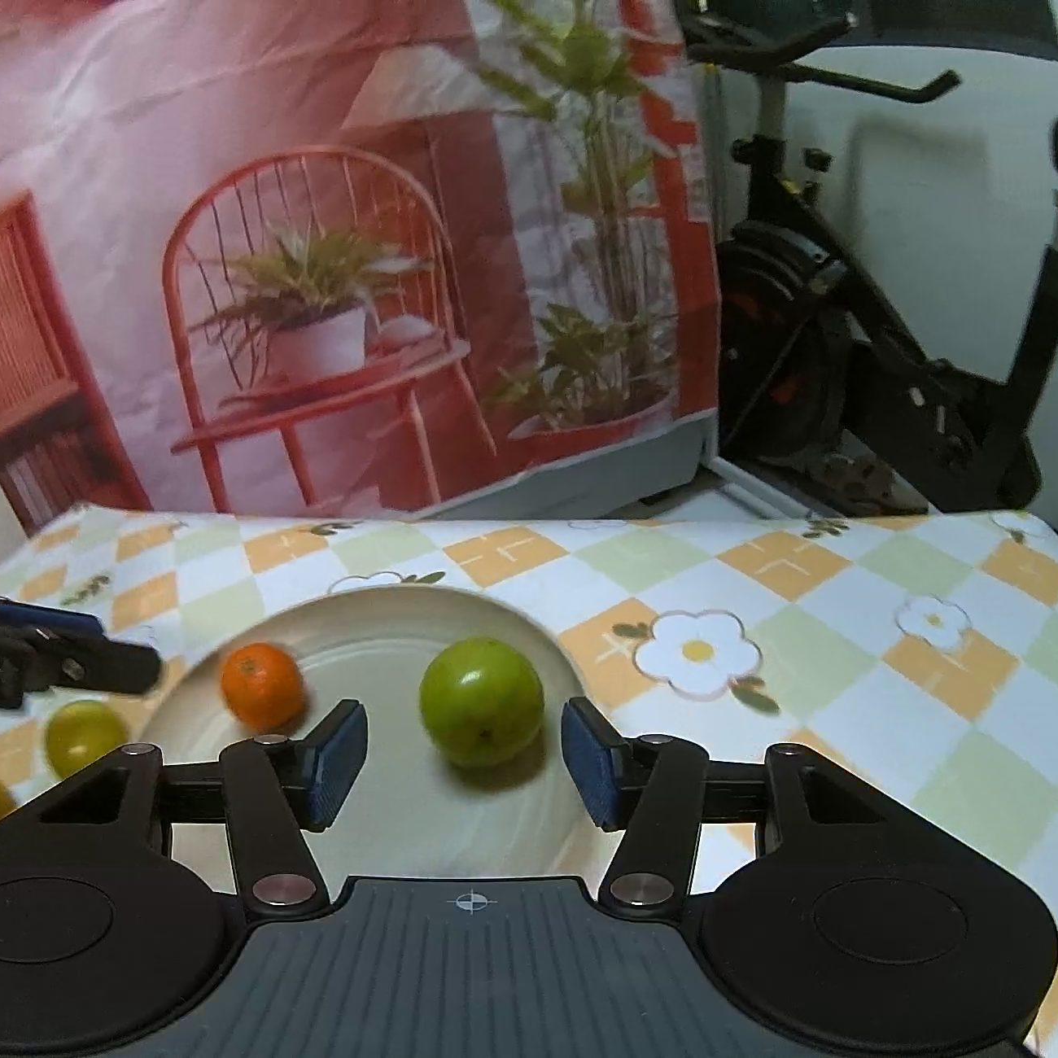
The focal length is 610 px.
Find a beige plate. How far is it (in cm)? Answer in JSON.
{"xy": [417, 817], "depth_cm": 21.2}
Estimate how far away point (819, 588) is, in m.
0.269
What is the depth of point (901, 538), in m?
0.286
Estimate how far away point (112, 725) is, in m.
0.246
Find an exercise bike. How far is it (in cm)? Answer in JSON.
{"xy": [819, 354], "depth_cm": 91.7}
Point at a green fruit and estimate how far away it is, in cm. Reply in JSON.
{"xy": [481, 692], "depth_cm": 20.6}
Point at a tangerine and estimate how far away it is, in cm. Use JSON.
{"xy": [264, 692], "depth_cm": 24.9}
